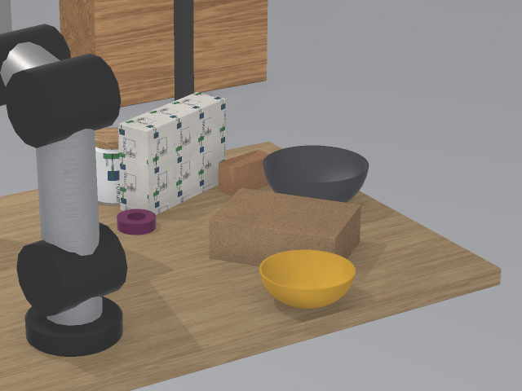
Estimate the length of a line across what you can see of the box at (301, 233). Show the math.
Actual size ≈ 24.4 cm
Edge pixels: (209, 221), (359, 242)
Size in pixels = sqrt((359 - 209)^2 + (242 - 221)^2) = 151 px
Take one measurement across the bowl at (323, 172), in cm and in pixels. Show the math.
Actual size ≈ 17.8 cm
Edge pixels: (262, 163), (364, 178)
Size in pixels = sqrt((364 - 262)^2 + (178 - 163)^2) = 103 px
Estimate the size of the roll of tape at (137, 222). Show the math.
Actual size ≈ 6.2 cm
Edge pixels: (117, 222), (156, 222)
Size in pixels = 156 - 117 = 39 px
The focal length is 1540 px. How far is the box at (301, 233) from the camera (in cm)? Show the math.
Depth = focal length * actual size / size in pixels = 1540 * 24.4 / 151 = 248.8 cm
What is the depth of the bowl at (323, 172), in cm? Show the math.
Depth = focal length * actual size / size in pixels = 1540 * 17.8 / 103 = 266.1 cm
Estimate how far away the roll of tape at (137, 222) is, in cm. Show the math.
Depth = focal length * actual size / size in pixels = 1540 * 6.2 / 39 = 244.8 cm
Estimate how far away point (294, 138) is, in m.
4.96
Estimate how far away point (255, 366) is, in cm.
353.4
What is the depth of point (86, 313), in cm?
208.1
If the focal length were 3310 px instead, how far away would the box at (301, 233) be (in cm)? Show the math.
Depth = focal length * actual size / size in pixels = 3310 * 24.4 / 151 = 534.9 cm
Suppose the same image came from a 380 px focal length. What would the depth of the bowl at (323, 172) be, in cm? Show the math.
Depth = focal length * actual size / size in pixels = 380 * 17.8 / 103 = 65.7 cm
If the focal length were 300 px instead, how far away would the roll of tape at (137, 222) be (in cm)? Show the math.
Depth = focal length * actual size / size in pixels = 300 * 6.2 / 39 = 47.7 cm
